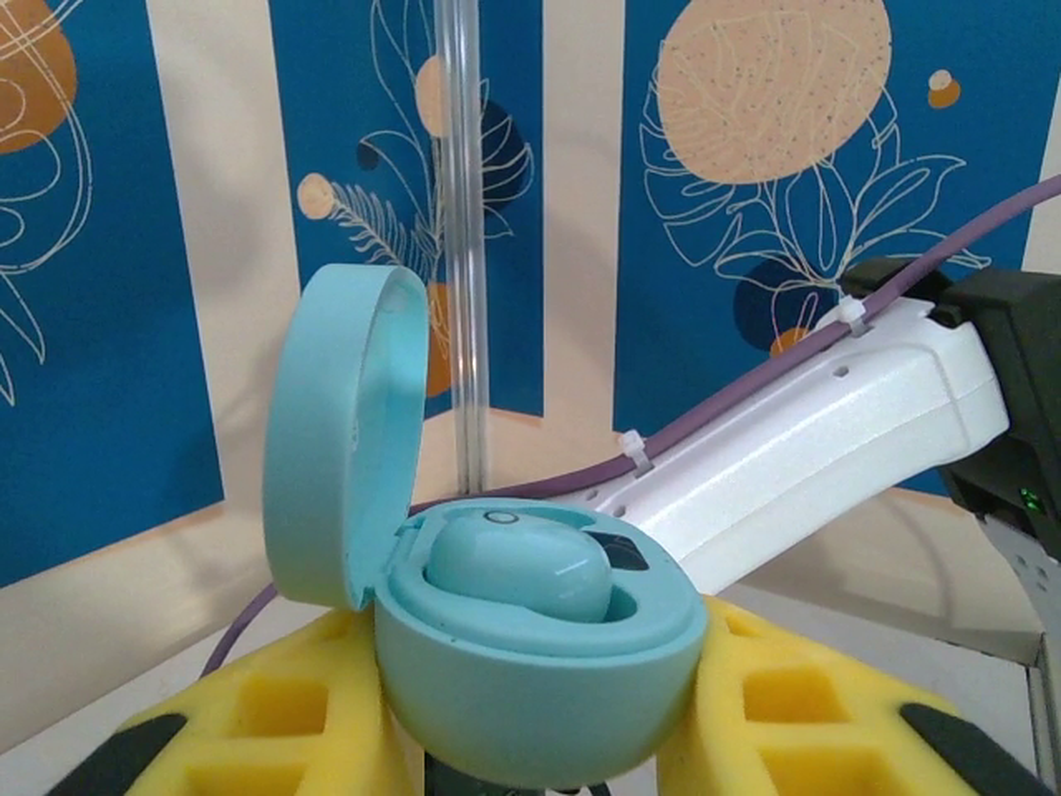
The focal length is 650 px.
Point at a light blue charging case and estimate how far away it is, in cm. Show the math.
Position in the image: (524, 697)
Edge pixels: (280, 359), (642, 758)
Apparent size = √((642 - 280)² + (758 - 359)²) = 539 px
Actual size ≈ 5.4 cm
Depth = focal length × actual size / apparent size = 650 × 5.4 / 539 = 6.5 cm
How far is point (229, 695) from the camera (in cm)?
6.5
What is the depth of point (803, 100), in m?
0.670
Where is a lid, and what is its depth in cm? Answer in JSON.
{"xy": [352, 380], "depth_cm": 5.9}
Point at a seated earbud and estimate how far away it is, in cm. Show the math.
Position in the image: (539, 564)
Edge pixels: (434, 540), (610, 583)
Apparent size = √((610 - 434)² + (583 - 540)²) = 181 px
Actual size ≈ 2.0 cm
Depth = focal length × actual size / apparent size = 650 × 2.0 / 181 = 7.2 cm
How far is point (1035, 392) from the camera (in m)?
0.211
